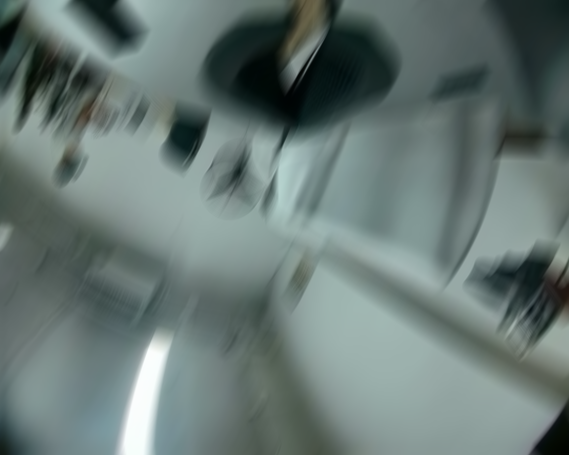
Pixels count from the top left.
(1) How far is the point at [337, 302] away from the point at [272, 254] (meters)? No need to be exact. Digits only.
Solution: 1.5
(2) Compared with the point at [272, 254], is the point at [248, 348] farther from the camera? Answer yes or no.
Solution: no
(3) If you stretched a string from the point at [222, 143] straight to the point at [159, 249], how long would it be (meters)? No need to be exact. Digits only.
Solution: 1.9
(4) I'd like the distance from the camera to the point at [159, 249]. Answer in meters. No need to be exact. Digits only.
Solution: 2.2
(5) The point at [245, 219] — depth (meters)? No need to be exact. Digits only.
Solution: 2.5
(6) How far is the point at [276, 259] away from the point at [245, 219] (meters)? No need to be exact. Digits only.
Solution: 0.9
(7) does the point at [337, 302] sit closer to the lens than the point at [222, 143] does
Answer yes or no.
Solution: yes
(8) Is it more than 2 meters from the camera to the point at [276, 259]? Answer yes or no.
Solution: yes
